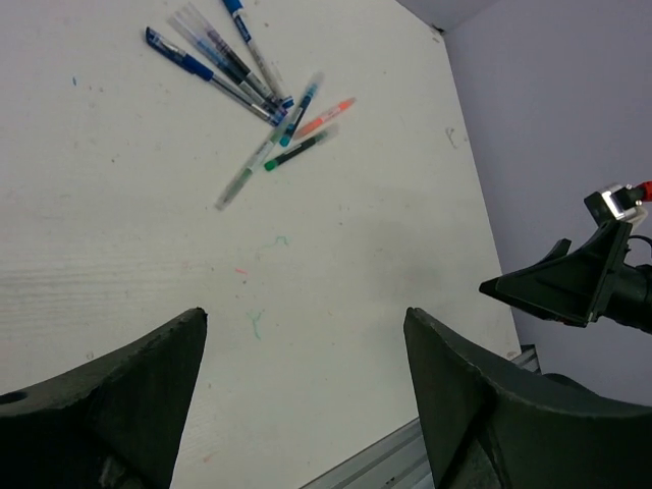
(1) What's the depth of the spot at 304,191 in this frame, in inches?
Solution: 17.5 inches
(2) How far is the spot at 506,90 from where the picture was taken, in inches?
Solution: 33.1 inches
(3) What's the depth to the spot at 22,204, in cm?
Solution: 25.4 centimeters
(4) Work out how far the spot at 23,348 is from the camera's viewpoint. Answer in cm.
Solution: 23.8 centimeters
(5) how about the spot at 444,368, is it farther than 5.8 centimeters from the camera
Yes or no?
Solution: yes
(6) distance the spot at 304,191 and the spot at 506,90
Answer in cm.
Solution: 62.8 centimeters
